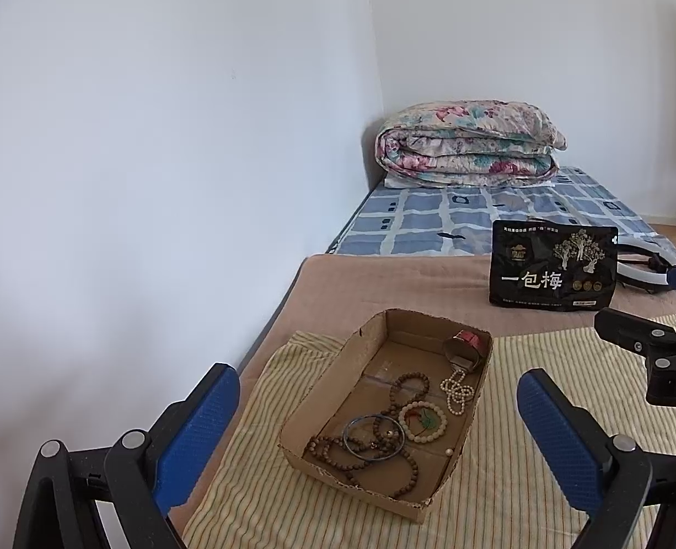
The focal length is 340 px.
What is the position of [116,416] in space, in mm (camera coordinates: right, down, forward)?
(-255, 158, 300)

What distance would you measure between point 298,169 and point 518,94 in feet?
4.352

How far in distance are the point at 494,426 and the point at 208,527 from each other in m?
0.359

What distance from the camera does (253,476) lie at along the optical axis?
0.346 meters

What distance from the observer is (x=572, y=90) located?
4.041 ft

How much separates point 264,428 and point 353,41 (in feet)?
4.195

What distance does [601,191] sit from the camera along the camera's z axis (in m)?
1.046

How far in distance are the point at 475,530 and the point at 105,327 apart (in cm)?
43.3

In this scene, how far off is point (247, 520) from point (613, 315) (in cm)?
38.8

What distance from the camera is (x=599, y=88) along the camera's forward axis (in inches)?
45.75

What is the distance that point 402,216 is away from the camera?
102.6 centimetres

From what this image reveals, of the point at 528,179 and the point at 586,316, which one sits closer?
the point at 586,316

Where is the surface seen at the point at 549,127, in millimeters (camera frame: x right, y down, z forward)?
(754, -541, 979)

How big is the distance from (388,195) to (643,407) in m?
1.083

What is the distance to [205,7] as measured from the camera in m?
0.374

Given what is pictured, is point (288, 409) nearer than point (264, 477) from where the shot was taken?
No

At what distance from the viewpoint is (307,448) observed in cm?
36.0

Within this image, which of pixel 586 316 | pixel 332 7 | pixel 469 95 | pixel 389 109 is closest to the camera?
pixel 586 316

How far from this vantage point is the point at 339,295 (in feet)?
2.161

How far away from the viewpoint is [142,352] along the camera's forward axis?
35.1 cm

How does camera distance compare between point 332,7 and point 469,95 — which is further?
point 469,95

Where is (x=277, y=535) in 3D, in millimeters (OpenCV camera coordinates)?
(-73, 273, 277)

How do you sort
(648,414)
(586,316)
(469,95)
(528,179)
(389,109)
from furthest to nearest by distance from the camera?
(389,109) > (469,95) > (528,179) > (586,316) > (648,414)
